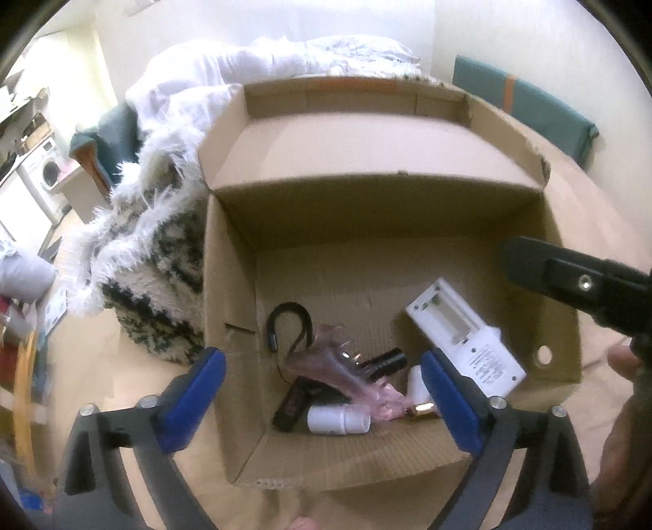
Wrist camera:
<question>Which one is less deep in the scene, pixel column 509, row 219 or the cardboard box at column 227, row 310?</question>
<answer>Closer: the cardboard box at column 227, row 310</answer>
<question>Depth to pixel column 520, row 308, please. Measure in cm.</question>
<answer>That's 20.7 centimetres.</answer>
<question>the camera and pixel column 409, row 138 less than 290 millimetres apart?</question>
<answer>Yes</answer>
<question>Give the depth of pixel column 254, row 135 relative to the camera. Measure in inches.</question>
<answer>Its depth is about 8.1 inches.</answer>
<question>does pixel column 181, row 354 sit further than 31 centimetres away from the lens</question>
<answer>No</answer>
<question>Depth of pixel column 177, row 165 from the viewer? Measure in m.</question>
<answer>Roughly 0.178 metres.</answer>
